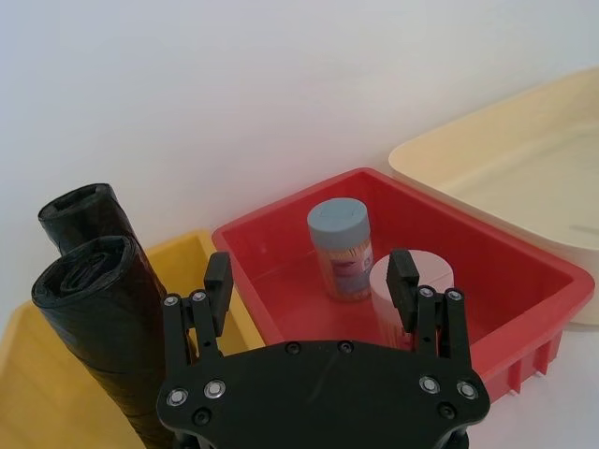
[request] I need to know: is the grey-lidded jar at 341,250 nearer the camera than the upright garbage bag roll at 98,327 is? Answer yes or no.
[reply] No
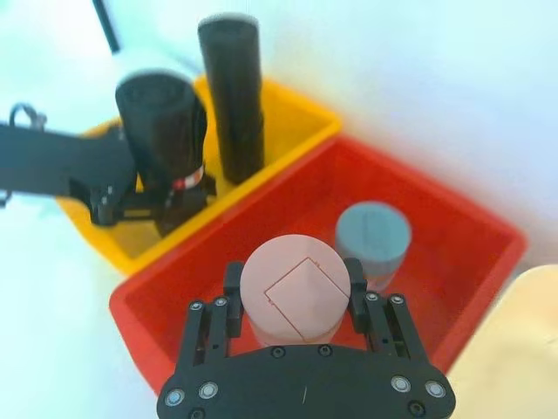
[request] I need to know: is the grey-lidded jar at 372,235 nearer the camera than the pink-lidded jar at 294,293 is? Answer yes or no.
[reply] No
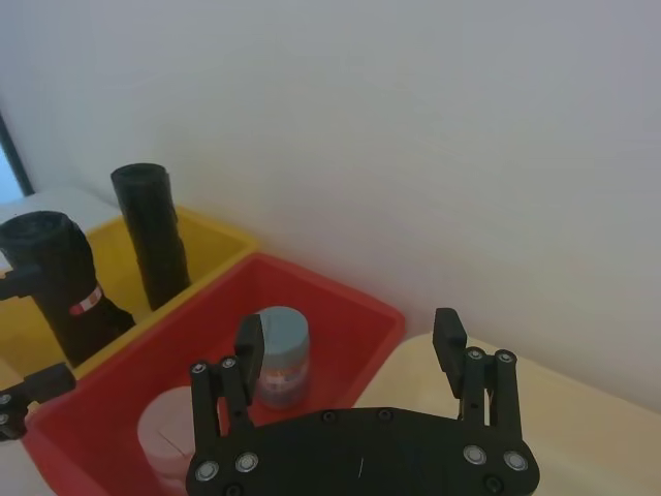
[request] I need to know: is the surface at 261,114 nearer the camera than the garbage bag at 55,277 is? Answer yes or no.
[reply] No
